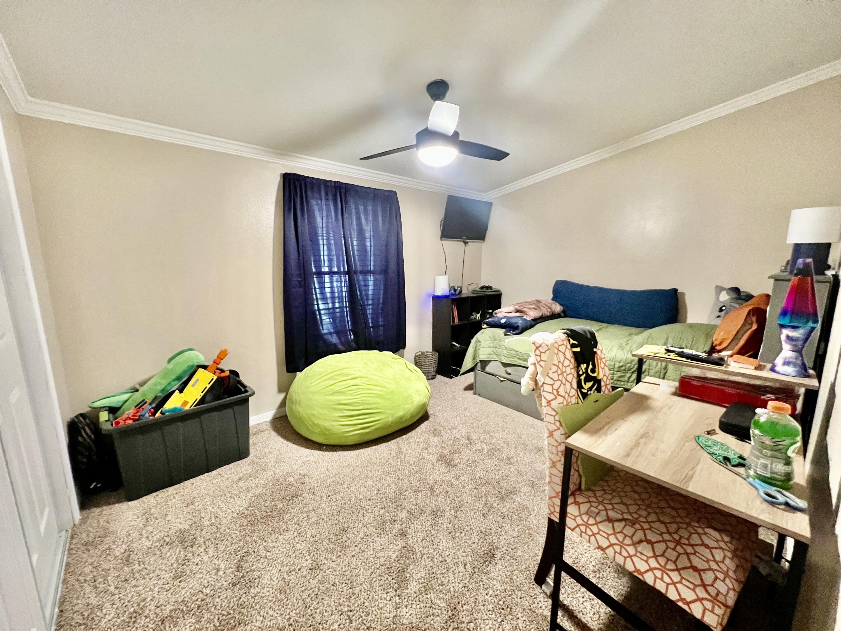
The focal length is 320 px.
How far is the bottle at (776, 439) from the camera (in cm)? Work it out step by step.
Edges: (782, 402), (765, 483)
Real size: about 20.3 cm
Size in the image = sqrt((782 - 765)^2 + (483 - 402)^2) = 83 px
Depth = focal length * real size / size in the image = 320 * 20.3 / 83 = 78.3 cm
